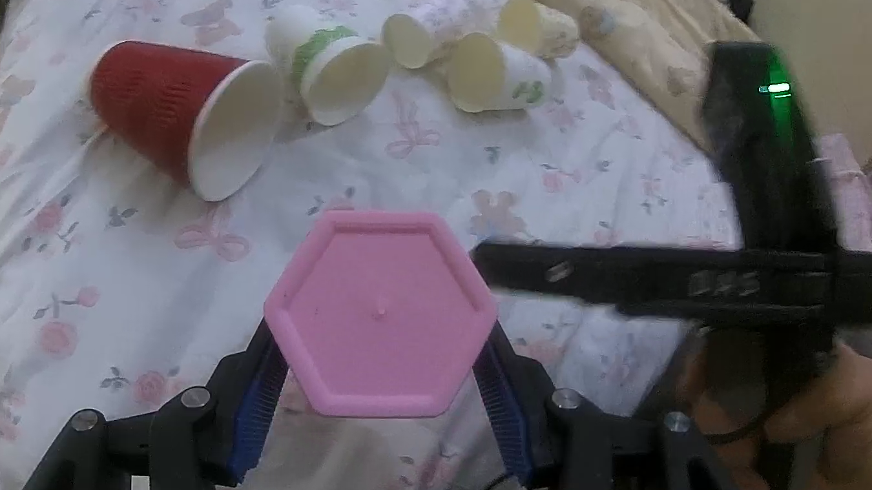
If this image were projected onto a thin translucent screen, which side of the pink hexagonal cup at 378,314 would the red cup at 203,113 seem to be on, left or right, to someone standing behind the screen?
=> right
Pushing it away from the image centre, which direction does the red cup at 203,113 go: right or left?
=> left
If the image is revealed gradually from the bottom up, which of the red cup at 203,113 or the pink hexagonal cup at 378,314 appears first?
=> the pink hexagonal cup
